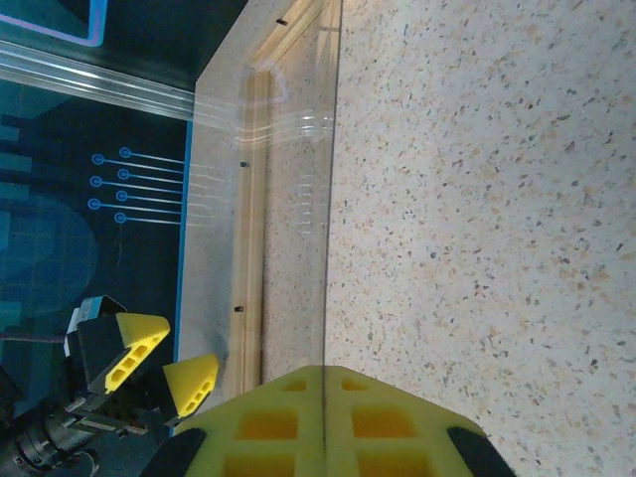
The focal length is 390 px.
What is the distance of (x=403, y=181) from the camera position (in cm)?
20.5

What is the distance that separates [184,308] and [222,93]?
31.4 centimetres

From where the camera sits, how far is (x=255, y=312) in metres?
0.331

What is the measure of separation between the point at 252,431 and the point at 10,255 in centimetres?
65.4

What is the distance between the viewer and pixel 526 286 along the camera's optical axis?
0.476 ft

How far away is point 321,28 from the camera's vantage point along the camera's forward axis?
0.962 ft

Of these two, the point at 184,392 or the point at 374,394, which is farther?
the point at 184,392

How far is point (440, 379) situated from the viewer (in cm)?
17.5

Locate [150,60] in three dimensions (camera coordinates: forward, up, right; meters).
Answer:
(0.582, 0.275, -0.255)

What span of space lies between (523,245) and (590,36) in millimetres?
75

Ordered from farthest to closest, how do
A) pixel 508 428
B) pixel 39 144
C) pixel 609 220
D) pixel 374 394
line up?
1. pixel 39 144
2. pixel 508 428
3. pixel 609 220
4. pixel 374 394

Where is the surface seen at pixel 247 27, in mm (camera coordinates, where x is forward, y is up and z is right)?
(439, 245, -81)

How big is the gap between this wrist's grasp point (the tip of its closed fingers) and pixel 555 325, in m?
0.092

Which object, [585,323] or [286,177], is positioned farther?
[286,177]

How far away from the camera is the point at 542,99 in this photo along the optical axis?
0.475 feet

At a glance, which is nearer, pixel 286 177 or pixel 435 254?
pixel 435 254

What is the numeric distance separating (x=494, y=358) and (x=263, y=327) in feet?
0.729

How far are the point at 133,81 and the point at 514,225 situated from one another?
66.7cm

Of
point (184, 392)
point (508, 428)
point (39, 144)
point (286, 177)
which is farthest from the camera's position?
point (39, 144)

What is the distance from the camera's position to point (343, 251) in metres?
0.247

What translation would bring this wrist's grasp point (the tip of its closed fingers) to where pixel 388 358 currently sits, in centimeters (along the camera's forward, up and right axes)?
(11.2, -2.7, 3.5)

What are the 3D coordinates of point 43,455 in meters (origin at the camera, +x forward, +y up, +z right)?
(0.314, -0.174, -0.225)

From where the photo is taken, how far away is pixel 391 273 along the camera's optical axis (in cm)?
20.8

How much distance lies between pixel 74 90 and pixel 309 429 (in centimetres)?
71.3

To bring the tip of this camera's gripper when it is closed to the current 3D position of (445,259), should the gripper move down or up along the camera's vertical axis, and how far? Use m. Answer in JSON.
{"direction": "up", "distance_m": 0.027}

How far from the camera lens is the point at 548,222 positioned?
0.140 metres

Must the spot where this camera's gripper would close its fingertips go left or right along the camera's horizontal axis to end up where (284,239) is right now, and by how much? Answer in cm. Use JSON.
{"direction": "left", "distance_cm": 3.0}
